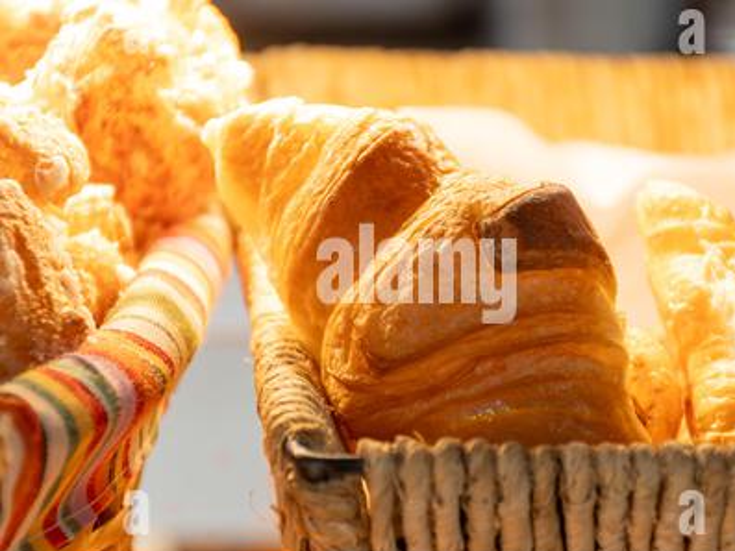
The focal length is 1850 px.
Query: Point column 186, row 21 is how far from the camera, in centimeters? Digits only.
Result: 55.7
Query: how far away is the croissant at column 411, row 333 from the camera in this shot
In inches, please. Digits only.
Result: 16.7
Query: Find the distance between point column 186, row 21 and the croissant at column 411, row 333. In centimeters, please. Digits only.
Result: 17.5
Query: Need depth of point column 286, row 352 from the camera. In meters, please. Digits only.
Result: 0.457
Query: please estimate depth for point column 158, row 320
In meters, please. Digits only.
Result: 0.464
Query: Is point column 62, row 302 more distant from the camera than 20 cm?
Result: yes
